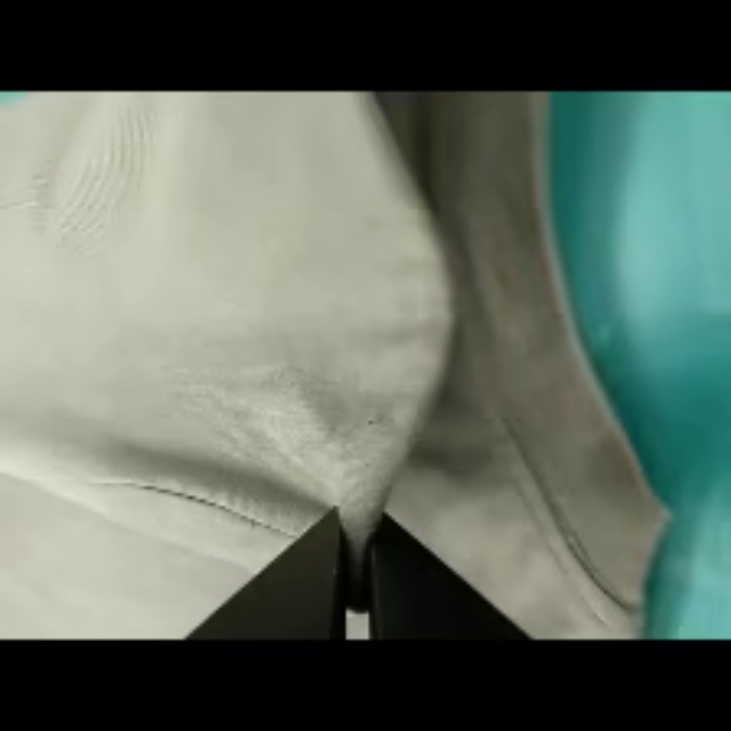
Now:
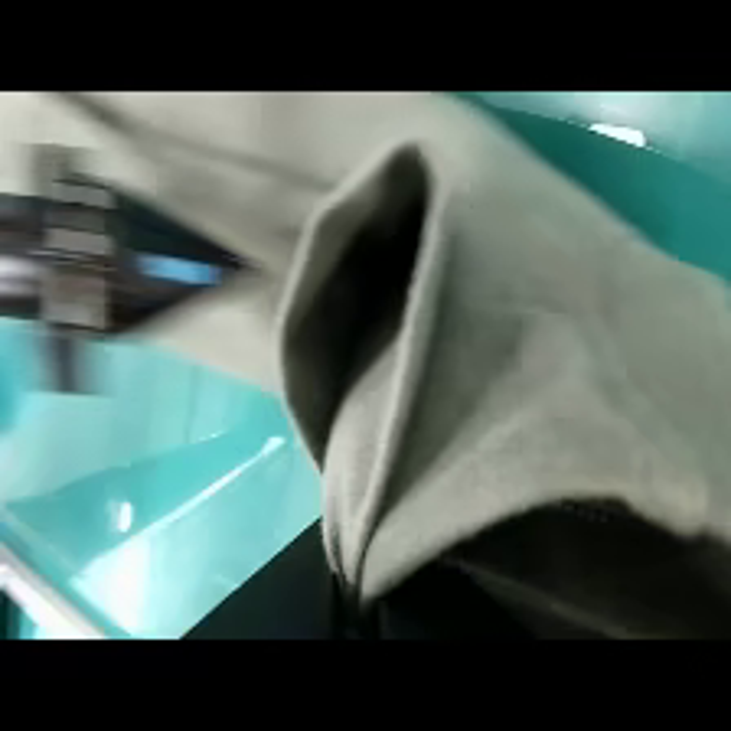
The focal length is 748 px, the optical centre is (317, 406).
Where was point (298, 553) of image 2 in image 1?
on the gripper
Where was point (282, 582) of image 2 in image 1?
on the gripper
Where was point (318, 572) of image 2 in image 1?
on the gripper
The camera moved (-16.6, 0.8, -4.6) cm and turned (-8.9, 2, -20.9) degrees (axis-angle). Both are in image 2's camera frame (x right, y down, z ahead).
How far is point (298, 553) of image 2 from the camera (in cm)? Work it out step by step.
In image 1: it moves with the camera, so can't triangulate
Depth by eye ≈ 16.3 cm
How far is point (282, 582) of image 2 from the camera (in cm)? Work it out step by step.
In image 1: it moves with the camera, so can't triangulate
Depth by eye ≈ 14.8 cm
